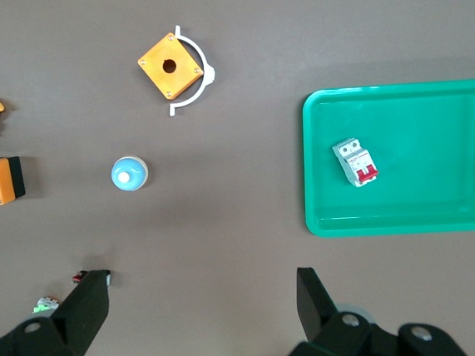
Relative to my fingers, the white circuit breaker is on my right.
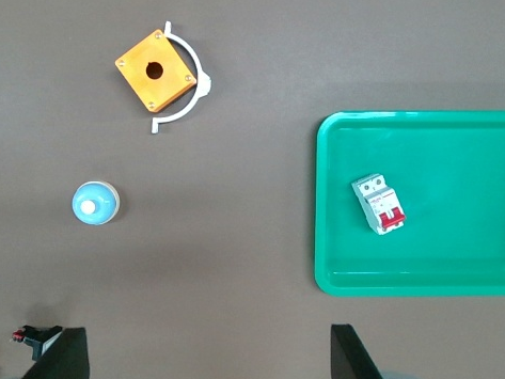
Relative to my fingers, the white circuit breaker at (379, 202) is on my right.
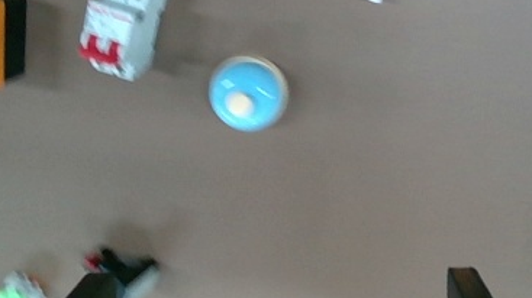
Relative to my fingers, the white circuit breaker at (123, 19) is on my left.
